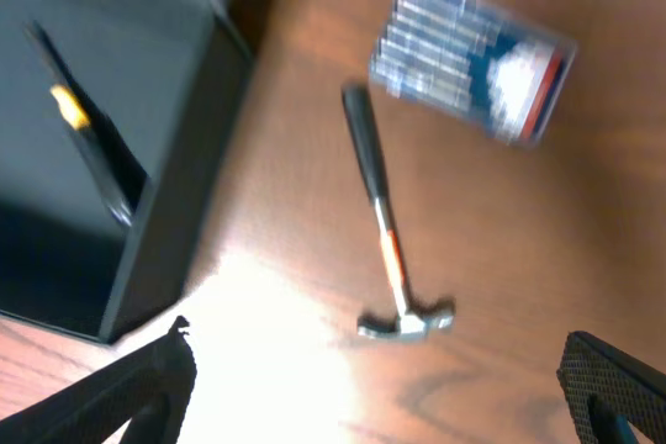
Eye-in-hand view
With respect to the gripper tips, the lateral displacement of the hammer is 24 mm to the right.
